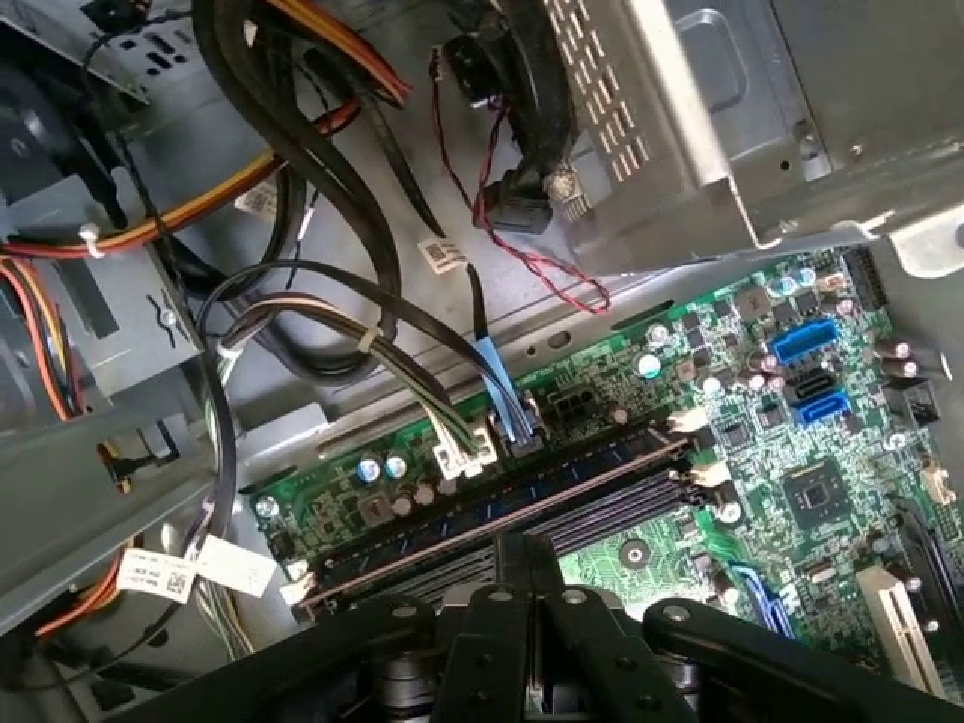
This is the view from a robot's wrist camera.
how long is the white tag at pixel (152,573) actually, not in the image
Report lengths in centimeters. Tell me briefly. 2.4 cm, roughly.
how wide the white tag at pixel (152,573) is? Report lengths in centimeters. Tell me briefly. 1.3 cm, roughly.
